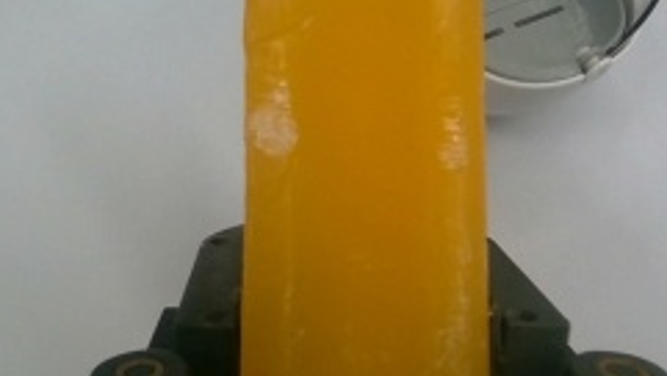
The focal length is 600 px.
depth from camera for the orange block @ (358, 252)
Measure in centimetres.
7.0 centimetres
